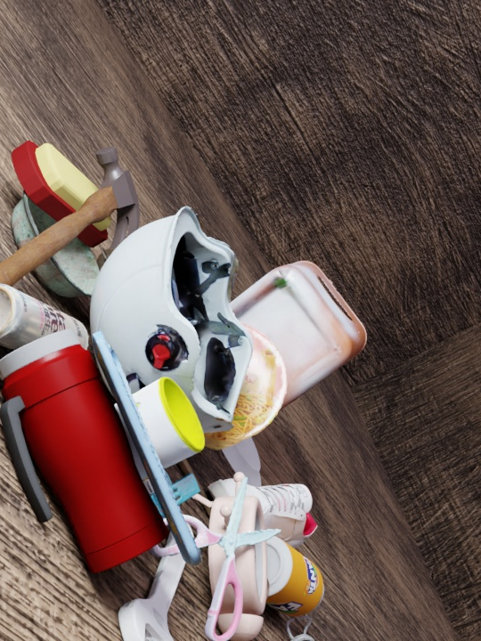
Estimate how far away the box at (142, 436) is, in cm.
71.2
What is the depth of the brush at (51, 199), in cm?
99.9
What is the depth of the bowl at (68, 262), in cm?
98.1
